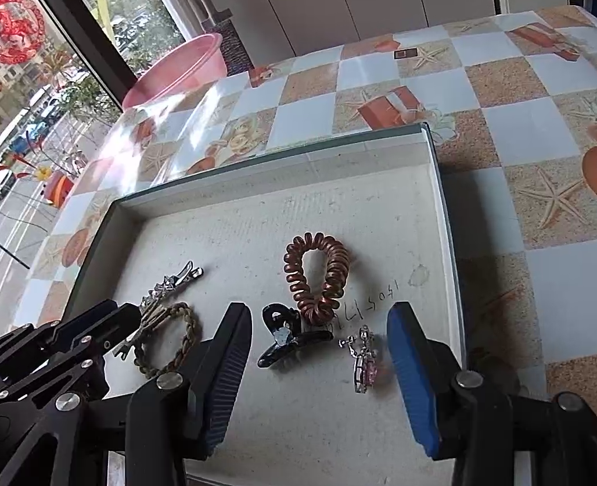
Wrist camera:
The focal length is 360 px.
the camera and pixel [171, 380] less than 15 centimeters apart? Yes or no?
Yes
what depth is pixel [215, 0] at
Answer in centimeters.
Roughly 118.5 centimeters.
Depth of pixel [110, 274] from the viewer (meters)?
Close to 0.301 meters.
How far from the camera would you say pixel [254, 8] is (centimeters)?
I'd estimate 121.2 centimeters.
